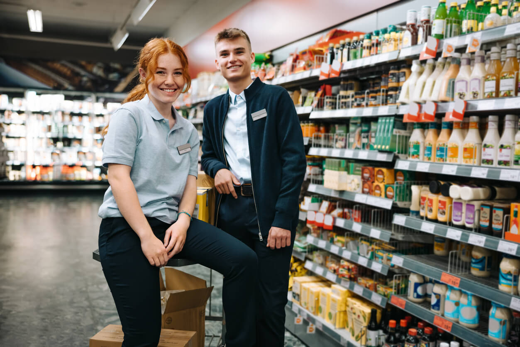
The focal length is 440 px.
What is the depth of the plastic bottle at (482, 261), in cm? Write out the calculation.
Edges: (480, 247), (480, 277)
Actual size ≈ 16.5 cm
Apparent size = 277 - 247 = 30 px
Distance = focal length × actual size / apparent size = 440 × 16.5 / 30 = 242.0 cm
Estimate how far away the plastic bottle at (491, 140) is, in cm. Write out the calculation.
Edges: (494, 115), (487, 165)
Actual size ≈ 26.5 cm
Apparent size = √((494 - 487)² + (165 - 115)²) = 50 px
Distance = focal length × actual size / apparent size = 440 × 26.5 / 50 = 233.2 cm
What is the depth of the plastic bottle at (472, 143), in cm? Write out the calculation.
Edges: (474, 115), (470, 164)
Actual size ≈ 26.3 cm
Apparent size = √((474 - 470)² + (164 - 115)²) = 49 px
Distance = focal length × actual size / apparent size = 440 × 26.3 / 49 = 236.2 cm
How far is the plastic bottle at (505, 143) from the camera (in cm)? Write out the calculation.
Edges: (509, 114), (504, 166)
Actual size ≈ 26.3 cm
Apparent size = √((509 - 504)² + (166 - 114)²) = 52 px
Distance = focal length × actual size / apparent size = 440 × 26.3 / 52 = 222.5 cm
